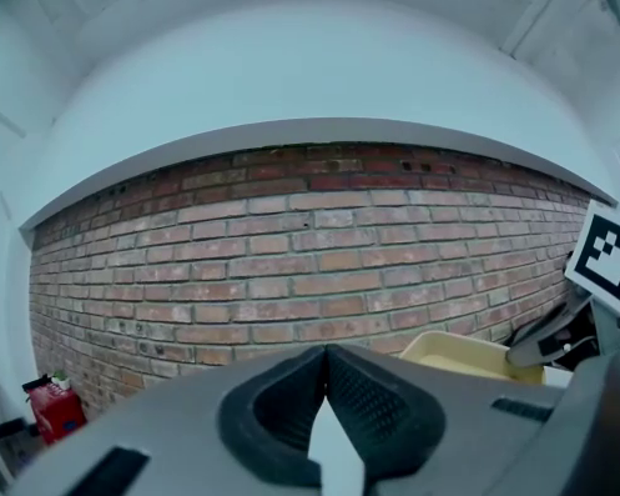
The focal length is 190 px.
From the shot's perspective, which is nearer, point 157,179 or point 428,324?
point 428,324

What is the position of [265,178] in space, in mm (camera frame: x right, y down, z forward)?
(-135, -209, 542)

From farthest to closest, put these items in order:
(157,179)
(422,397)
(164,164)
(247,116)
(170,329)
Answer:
1. (157,179)
2. (164,164)
3. (170,329)
4. (247,116)
5. (422,397)

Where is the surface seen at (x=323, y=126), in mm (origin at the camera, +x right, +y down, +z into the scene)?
(32, -319, 449)

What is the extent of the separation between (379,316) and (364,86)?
0.65 m

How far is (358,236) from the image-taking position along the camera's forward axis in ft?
1.63

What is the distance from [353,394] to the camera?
0.246 ft

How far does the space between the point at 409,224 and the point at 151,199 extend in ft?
2.79

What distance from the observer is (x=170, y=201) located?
0.54 meters

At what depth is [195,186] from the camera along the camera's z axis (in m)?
0.55

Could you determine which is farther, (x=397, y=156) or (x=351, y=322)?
(x=397, y=156)

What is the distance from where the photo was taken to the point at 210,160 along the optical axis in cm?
56.5

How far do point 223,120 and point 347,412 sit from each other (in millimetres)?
598

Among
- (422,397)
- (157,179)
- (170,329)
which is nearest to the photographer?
(422,397)

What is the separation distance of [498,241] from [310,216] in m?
0.66

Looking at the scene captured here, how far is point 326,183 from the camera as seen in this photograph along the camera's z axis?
1.744 ft

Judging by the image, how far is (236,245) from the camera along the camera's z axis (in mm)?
502

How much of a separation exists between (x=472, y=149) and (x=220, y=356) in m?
1.02

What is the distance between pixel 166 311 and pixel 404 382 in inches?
24.84

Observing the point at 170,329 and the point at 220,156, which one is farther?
the point at 220,156

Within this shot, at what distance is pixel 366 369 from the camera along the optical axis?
73mm

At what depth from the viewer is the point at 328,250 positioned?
1.610 ft

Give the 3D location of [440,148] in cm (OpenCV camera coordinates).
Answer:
(47.2, -37.3, 55.5)
